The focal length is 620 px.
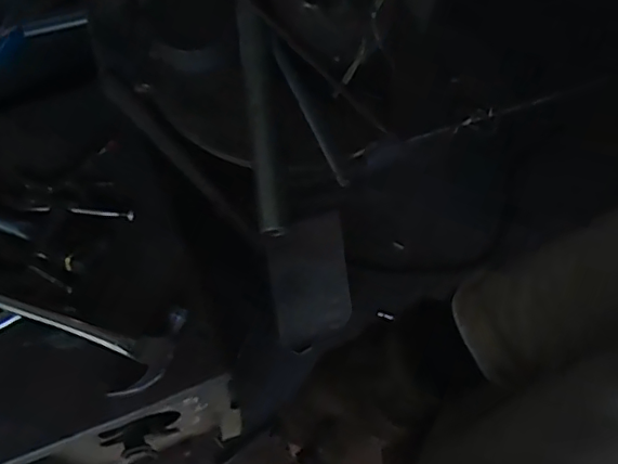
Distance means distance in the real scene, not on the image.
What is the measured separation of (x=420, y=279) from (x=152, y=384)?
2.788ft

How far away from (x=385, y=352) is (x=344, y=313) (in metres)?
0.787

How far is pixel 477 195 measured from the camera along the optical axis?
52.20 inches

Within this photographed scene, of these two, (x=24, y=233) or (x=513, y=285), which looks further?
(x=24, y=233)

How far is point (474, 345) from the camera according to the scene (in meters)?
0.413

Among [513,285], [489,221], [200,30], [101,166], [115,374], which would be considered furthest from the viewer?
[489,221]

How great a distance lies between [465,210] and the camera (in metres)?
1.355

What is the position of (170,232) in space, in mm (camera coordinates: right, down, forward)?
(-194, 1, 854)

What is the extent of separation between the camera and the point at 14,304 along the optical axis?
2.409 feet

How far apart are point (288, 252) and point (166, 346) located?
44.6cm

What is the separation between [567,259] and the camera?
0.392 m

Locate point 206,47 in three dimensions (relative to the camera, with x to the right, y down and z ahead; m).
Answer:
(-0.090, -0.162, 0.536)

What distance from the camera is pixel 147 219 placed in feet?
2.776

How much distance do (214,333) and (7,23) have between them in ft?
1.368

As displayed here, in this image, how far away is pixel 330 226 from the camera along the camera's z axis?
1158 mm

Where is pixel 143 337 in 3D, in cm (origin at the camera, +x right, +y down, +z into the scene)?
(-19.7, 12.6, 72.4)

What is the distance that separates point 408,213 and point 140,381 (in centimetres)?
79.6

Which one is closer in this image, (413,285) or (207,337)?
(207,337)

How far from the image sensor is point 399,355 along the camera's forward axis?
17.47 inches

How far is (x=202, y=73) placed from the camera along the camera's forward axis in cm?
52.5

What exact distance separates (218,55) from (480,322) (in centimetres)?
31.1

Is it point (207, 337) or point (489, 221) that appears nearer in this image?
point (207, 337)

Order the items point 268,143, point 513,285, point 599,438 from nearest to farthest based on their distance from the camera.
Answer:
1. point 599,438
2. point 513,285
3. point 268,143
